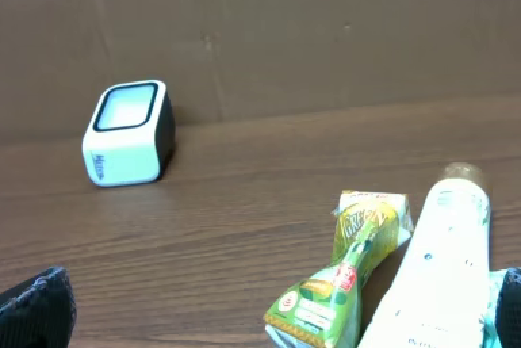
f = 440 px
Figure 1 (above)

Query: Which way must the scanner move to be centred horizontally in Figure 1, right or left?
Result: right
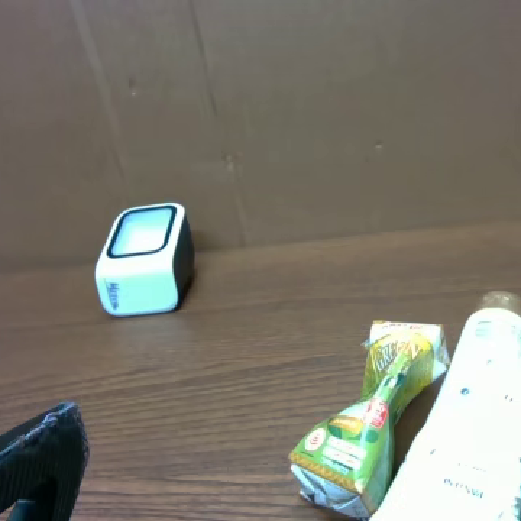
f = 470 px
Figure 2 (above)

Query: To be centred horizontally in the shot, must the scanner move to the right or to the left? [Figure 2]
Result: right
